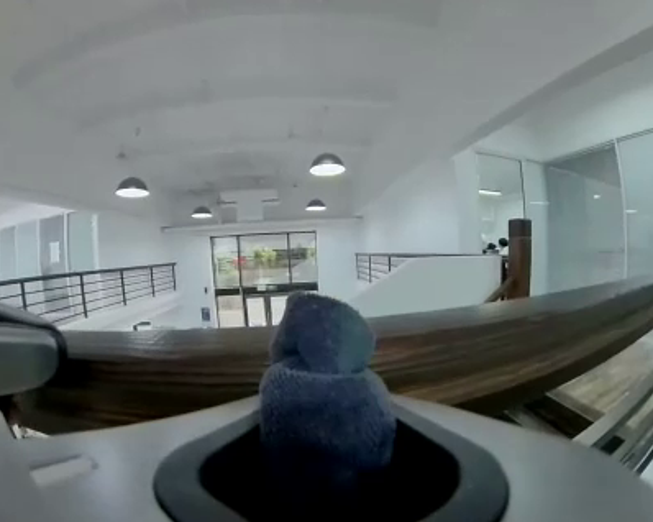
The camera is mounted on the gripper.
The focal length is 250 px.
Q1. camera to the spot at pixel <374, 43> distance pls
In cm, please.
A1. 245.3 centimetres

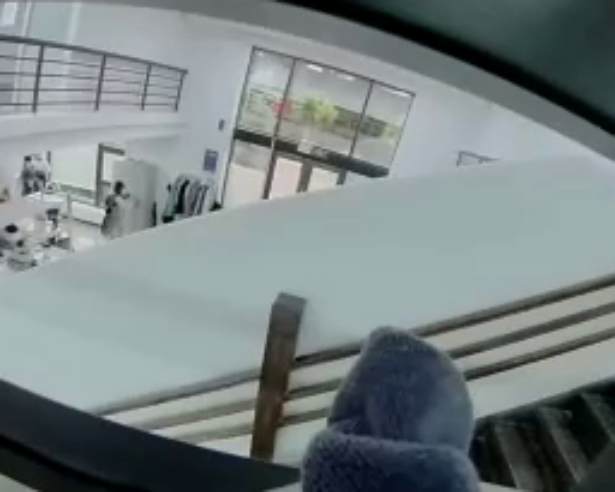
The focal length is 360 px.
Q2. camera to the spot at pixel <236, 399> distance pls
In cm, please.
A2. 196.9 centimetres

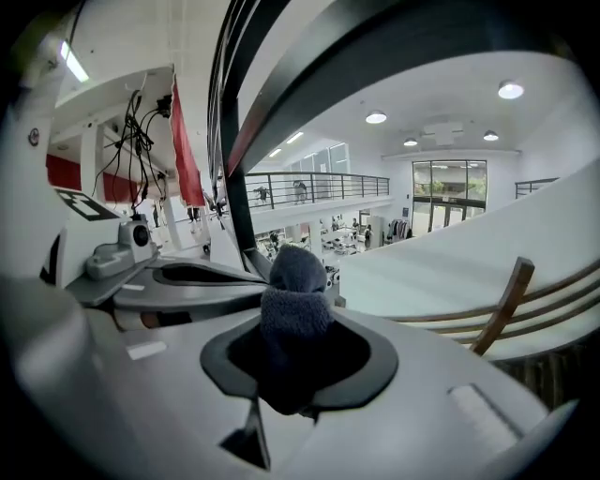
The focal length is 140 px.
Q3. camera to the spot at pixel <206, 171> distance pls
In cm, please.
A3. 615.2 centimetres

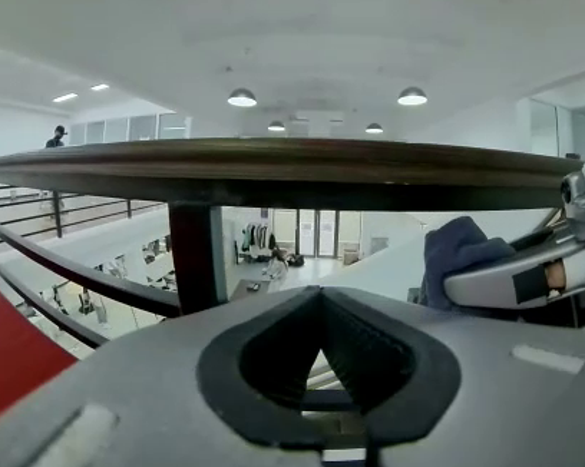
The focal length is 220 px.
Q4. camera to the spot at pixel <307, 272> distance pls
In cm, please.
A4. 766.1 centimetres

